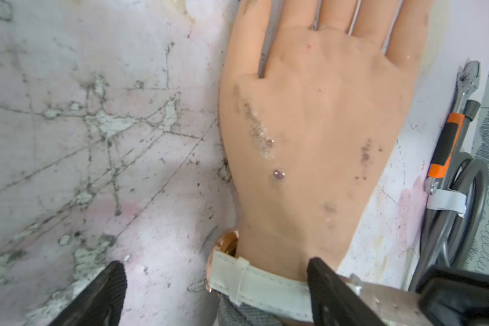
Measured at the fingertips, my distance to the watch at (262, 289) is 23 mm.
